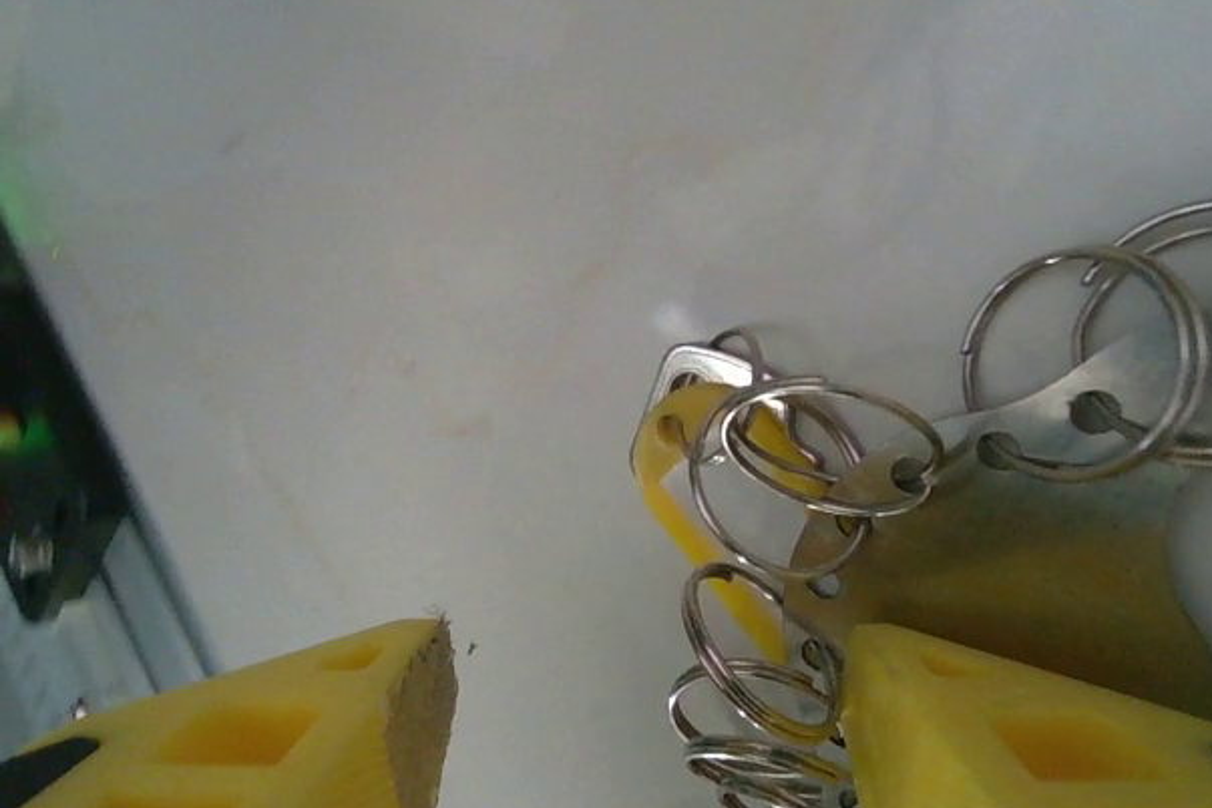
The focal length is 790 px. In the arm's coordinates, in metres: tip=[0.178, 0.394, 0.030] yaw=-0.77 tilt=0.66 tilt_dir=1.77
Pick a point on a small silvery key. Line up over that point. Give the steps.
Small silvery key: at (700, 372)
Going straight down, the gripper lands at: (704, 619)
Offset right in the picture ≈ -0.003 m
Offset up in the picture ≈ 0.033 m
Picture right, in the arm's axes = (cos(yaw), sin(yaw)) = (cos(-0.77), sin(-0.77)) = (0.718, -0.696)
Picture up, in the arm's axes = (-sin(yaw), cos(yaw)) = (0.696, 0.718)
Move = offset right * picture right + offset up * picture up = -0.003 * (0.718, -0.696) + 0.033 * (0.696, 0.718) = (0.021, 0.026) m
Goal = tip + move = (0.178, 0.394) + (0.021, 0.026) = (0.199, 0.420) m
Length of the move = sqrt(0.021^2 + 0.026^2) = 0.033 m
Lined up before the move (within 0.02 m)? 0.033 >= 0.02, so no
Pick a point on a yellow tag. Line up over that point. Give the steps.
Yellow tag: at (656, 459)
Going straight down, the gripper lands at: (704, 619)
Offset right in the picture ≈ -0.009 m
Offset up in the picture ≈ 0.021 m
Picture right, in the arm's axes = (cos(yaw), sin(yaw)) = (cos(-0.77), sin(-0.77)) = (0.718, -0.696)
Picture up, in the arm's axes = (-sin(yaw), cos(yaw)) = (0.696, 0.718)
Move = offset right * picture right + offset up * picture up = -0.009 * (0.718, -0.696) + 0.021 * (0.696, 0.718) = (0.008, 0.021) m
Goal = tip + move = (0.178, 0.394) + (0.008, 0.021) = (0.186, 0.415) m
Length of the move = sqrt(0.008^2 + 0.021^2) = 0.022 m
Lined up before the move (within 0.02 m)? 0.022 >= 0.02, so no
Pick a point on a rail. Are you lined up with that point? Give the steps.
Rail: at (141, 610)
Going straight down, the gripper lands at: (704, 619)
Offset right in the picture ≈ -0.177 m
Offset up in the picture ≈ -0.044 m
Picture right, in the arm's axes = (cos(yaw), sin(yaw)) = (cos(-0.77), sin(-0.77)) = (0.718, -0.696)
Picture up, in the arm's axes = (-sin(yaw), cos(yaw)) = (0.696, 0.718)
Move = offset right * picture right + offset up * picture up = -0.177 * (0.718, -0.696) + (-0.044) * (0.696, 0.718) = (-0.158, 0.092) m
Goal = tip + move = (0.178, 0.394) + (-0.158, 0.092) = (0.020, 0.486) m
Length of the move = sqrt((-0.158)^2 + 0.092^2) = 0.183 m
Lined up (within 0.02 m)? 0.183 >= 0.02, so no
